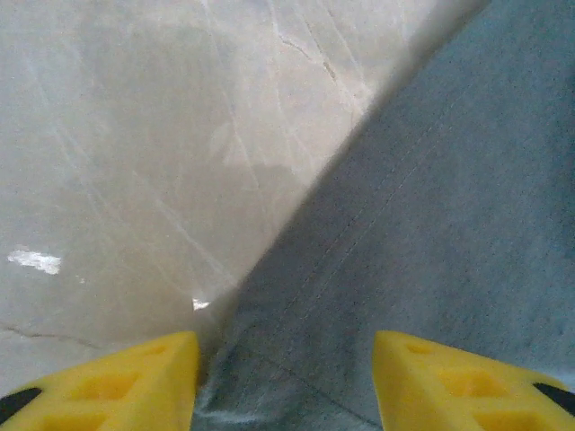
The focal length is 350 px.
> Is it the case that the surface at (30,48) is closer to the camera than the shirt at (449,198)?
yep
